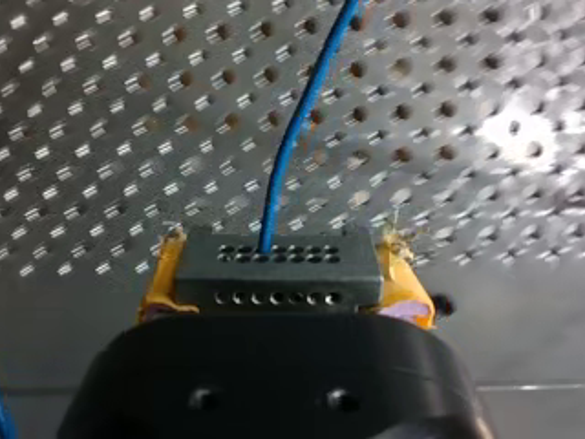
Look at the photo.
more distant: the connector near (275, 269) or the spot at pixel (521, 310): the spot at pixel (521, 310)
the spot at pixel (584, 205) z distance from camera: 27.7 centimetres
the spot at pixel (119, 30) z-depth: 26.7 centimetres
